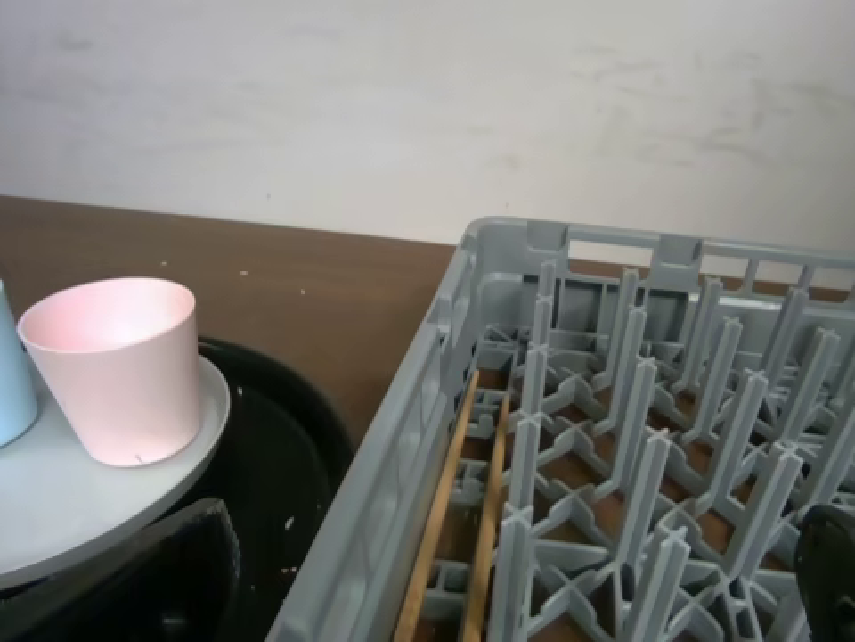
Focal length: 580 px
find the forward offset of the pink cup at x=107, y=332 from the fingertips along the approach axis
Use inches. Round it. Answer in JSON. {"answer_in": 8}
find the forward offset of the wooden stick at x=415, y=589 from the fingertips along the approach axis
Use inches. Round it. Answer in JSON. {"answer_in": 4}
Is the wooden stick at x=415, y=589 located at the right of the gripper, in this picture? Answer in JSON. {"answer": false}
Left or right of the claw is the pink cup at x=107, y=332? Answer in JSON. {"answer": "left"}
